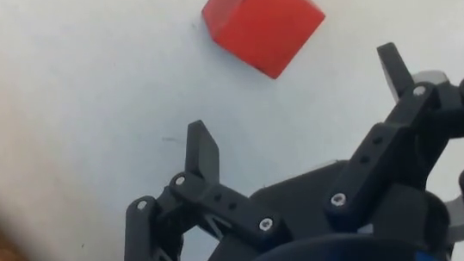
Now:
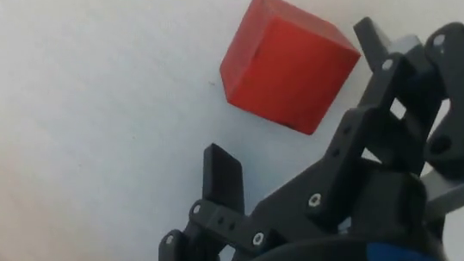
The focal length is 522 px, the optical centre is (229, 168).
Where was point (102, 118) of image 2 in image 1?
[89, 41]
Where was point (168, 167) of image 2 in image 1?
[140, 96]
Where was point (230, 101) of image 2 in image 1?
[214, 39]
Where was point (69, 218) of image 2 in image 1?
[40, 131]
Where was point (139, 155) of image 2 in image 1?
[116, 81]
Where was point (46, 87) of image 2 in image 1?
[42, 3]
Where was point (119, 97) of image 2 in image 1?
[107, 24]
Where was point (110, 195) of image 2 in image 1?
[83, 115]
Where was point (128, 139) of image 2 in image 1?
[109, 64]
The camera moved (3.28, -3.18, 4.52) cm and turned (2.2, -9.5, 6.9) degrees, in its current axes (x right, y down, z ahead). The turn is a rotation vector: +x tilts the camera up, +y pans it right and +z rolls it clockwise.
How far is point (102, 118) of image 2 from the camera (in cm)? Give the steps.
Same point in image 1: (89, 41)
Lens distortion: small
Without the rotation = (89, 41) rotated by (-2.2, 9.5, -6.9) degrees = (167, 78)
Disparity in x = 167 - 102 = 65 px
Pixels from centre = 167 - 229 = -62 px
Depth = (focal length * move right - pixels from centre * move ahead) / disparity = (522 * 3.28 - (-62) * 4.52) / 65 = (1712.16 - (-280.24)) / 65 = 1992.4 / 65 = 30.7 cm
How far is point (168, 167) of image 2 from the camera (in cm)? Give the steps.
Same point in image 1: (140, 96)
Lens distortion: small
Without the rotation = (140, 96) rotated by (-2.2, 9.5, -6.9) degrees = (221, 123)
Disparity in x = 221 - 168 = 53 px
Pixels from centre = 221 - 229 = -8 px
Depth = (focal length * move right - pixels from centre * move ahead) / disparity = (522 * 3.28 - (-8) * 4.52) / 53 = (1712.16 - (-36.16)) / 53 = 1748.32 / 53 = 33.0 cm
